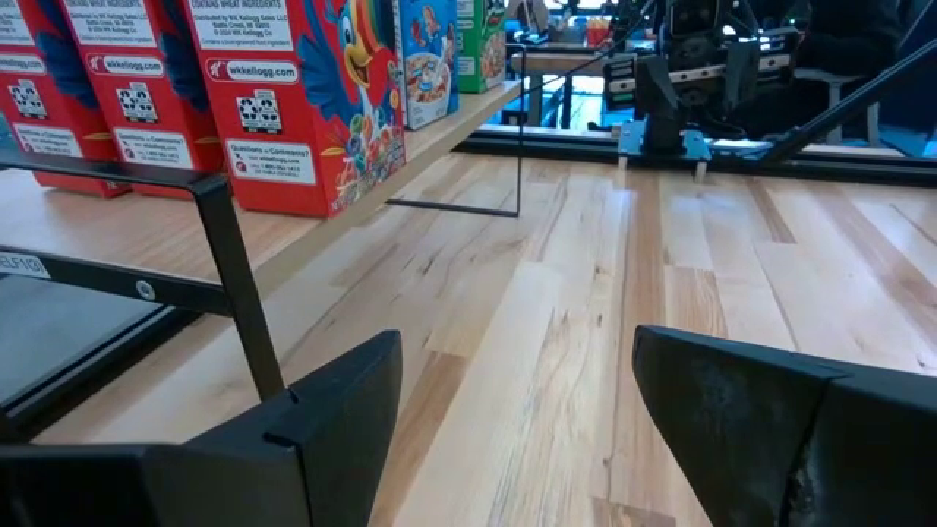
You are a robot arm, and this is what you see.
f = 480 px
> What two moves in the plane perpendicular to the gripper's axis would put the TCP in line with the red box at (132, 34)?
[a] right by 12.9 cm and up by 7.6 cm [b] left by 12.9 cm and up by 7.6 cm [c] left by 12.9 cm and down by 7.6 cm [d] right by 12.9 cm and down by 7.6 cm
b
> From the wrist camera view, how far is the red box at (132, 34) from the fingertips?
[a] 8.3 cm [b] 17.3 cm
b
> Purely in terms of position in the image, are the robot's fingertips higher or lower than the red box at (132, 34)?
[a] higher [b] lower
b
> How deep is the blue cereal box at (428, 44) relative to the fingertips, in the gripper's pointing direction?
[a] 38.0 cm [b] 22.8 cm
b
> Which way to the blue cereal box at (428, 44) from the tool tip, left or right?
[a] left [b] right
a
